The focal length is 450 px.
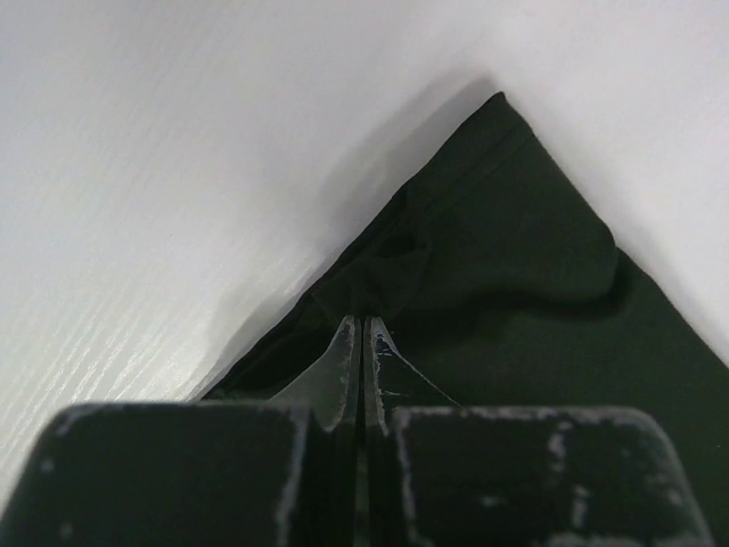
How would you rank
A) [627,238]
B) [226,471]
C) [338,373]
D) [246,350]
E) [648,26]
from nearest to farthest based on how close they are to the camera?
1. [226,471]
2. [338,373]
3. [648,26]
4. [627,238]
5. [246,350]

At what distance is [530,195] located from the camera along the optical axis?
0.160 m

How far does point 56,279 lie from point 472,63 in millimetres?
187

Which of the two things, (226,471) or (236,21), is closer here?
(226,471)

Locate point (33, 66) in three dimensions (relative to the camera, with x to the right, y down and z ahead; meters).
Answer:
(-0.120, -0.075, 0.160)

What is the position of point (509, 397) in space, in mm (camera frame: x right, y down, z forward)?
(62, 53, 187)

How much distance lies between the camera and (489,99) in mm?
153

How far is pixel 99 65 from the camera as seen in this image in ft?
0.520

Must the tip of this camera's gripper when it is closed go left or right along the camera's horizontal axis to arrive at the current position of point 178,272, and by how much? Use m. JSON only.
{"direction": "left", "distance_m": 0.074}

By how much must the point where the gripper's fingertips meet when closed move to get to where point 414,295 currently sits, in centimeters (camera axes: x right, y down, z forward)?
(2.1, -0.9, 2.2)

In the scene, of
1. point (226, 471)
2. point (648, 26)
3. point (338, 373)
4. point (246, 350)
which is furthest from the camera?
point (246, 350)

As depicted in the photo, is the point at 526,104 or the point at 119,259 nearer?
the point at 526,104

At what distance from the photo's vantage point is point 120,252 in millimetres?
180

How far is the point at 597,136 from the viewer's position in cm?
15.7

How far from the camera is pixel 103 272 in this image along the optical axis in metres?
0.183

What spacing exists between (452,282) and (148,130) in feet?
0.419

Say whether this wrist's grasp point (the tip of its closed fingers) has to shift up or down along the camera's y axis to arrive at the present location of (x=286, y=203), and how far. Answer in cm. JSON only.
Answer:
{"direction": "up", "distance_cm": 4.4}

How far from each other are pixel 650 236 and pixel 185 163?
180 mm

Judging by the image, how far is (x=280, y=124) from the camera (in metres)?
0.162

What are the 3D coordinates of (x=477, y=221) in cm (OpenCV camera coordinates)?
(4.2, -1.9, 16.4)

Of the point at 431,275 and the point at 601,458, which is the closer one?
the point at 601,458

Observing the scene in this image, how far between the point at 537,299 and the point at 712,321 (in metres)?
0.076

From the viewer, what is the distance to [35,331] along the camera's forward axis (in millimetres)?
194

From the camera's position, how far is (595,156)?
0.160m

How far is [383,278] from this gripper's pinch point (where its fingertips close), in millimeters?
25

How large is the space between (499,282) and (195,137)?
12.7 cm

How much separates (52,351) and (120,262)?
0.189 feet
